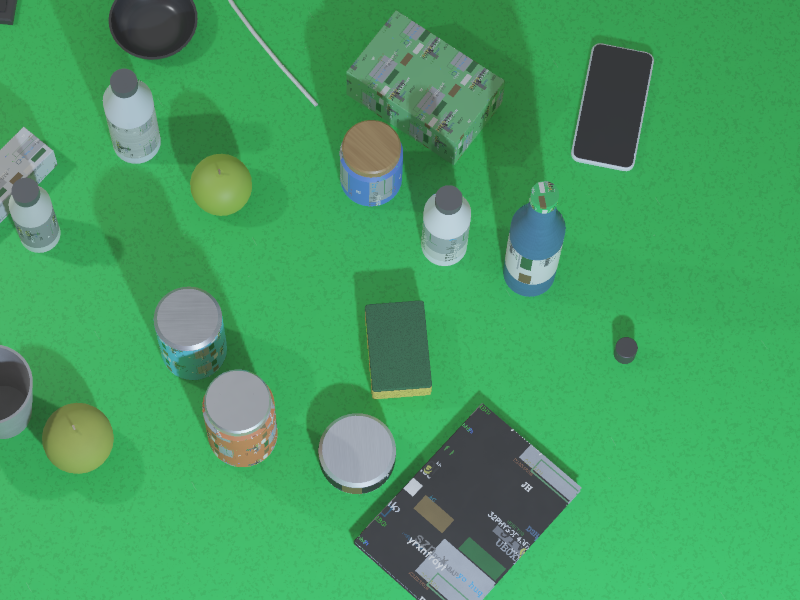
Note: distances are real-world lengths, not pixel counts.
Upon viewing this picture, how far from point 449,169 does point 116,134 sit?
387 mm

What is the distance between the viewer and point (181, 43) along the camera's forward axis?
2.715m

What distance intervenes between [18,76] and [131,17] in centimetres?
15.1

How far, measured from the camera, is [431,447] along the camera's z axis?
8.412ft

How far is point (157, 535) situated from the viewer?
8.279ft

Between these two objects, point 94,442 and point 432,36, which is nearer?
point 94,442

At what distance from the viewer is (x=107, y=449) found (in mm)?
2509

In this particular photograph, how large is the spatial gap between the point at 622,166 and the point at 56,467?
734 mm

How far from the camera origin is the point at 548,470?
2542 mm

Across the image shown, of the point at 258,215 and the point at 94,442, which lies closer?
the point at 94,442

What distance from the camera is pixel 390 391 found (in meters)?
2.559

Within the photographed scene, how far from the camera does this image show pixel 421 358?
2565 mm

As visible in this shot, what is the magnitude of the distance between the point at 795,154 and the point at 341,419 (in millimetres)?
627

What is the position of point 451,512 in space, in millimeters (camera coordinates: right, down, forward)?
(56, 233, 2524)

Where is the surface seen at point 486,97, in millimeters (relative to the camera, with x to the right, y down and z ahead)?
(99, -232, 2643)

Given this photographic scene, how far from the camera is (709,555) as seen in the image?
2528 mm

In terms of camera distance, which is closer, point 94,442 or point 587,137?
point 94,442

